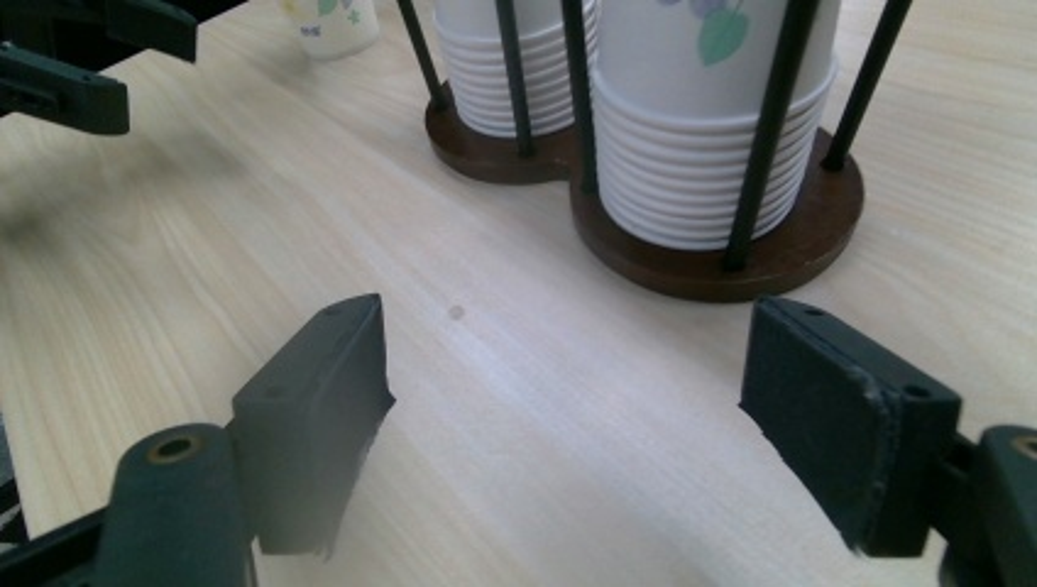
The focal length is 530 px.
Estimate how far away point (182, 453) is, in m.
0.063
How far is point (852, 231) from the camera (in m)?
0.179
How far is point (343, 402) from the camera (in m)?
0.079
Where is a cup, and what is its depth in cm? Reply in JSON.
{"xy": [343, 40], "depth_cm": 34.2}
